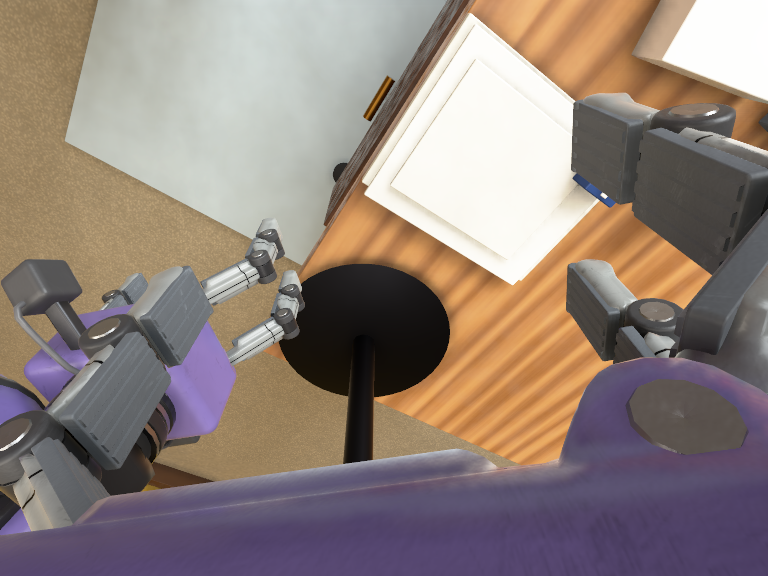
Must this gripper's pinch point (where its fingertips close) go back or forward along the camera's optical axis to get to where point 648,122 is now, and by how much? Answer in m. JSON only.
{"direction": "back", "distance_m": 0.051}

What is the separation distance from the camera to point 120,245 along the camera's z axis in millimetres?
1469

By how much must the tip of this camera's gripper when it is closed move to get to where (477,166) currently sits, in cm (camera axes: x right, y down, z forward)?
(11.7, -13.8, 37.6)

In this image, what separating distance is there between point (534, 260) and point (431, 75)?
28.6 cm

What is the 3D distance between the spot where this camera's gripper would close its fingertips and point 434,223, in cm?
43.7

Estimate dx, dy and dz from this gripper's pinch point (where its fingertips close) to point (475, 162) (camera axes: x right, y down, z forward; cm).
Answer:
(11.4, -14.2, 37.3)

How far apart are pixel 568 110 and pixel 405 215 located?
0.23m

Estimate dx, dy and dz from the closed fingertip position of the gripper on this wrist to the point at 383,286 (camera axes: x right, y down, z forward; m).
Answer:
(0.001, 0.009, 0.483)

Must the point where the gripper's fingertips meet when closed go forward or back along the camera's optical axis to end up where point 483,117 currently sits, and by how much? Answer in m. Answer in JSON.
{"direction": "forward", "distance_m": 0.345}

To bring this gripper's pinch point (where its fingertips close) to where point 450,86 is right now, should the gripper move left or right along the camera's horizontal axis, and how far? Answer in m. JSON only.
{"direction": "right", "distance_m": 0.077}

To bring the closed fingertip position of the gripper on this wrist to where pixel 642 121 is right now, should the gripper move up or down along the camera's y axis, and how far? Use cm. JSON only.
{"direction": "up", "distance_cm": 2.6}

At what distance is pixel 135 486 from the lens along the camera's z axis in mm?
230

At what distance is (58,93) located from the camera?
1.20 meters

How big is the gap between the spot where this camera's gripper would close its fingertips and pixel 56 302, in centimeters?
20.1

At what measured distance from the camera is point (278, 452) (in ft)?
6.91

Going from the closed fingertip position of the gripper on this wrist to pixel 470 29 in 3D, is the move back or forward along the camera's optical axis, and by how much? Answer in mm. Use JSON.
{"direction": "forward", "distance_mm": 309}

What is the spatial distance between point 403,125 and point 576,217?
0.861 ft

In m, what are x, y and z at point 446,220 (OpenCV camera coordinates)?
(0.083, -0.089, 0.562)

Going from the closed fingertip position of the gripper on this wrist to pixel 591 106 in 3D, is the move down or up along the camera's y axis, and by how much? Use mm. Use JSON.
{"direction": "up", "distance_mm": 36}

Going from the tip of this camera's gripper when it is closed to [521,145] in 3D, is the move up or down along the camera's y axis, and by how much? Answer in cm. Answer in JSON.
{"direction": "up", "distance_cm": 16.0}
